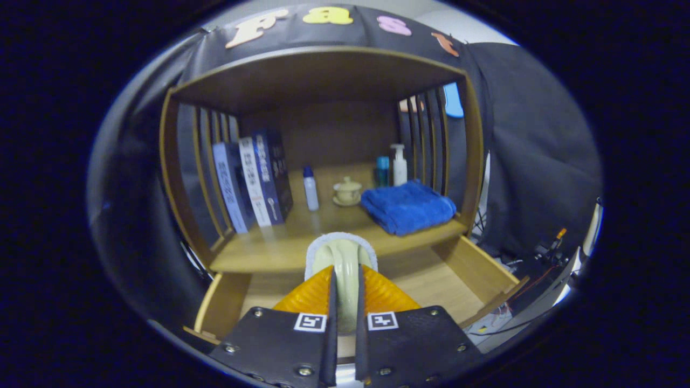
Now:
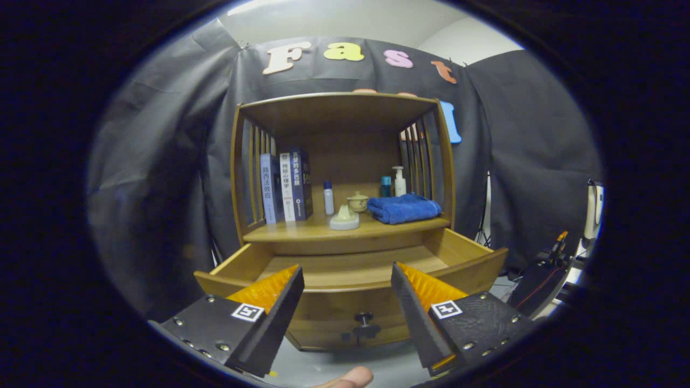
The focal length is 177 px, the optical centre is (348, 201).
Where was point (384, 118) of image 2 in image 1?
[379, 83]
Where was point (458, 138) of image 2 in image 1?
[462, 111]
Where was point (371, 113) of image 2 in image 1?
[367, 77]
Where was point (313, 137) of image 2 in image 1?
[285, 109]
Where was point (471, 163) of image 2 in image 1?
hidden
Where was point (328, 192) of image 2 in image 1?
[309, 182]
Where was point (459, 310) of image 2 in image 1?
on the gripper
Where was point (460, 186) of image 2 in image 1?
[462, 165]
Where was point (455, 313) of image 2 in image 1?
on the gripper
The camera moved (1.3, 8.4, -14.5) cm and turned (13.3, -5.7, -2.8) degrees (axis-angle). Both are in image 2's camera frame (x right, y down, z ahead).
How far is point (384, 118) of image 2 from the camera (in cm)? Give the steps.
Match in image 1: (379, 83)
Lens distortion: too large to triangulate
Estimated depth ≈ 51.3 cm
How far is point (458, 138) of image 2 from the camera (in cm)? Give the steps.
Match in image 1: (462, 111)
Lens distortion: too large to triangulate
Estimated depth ≈ 79.2 cm
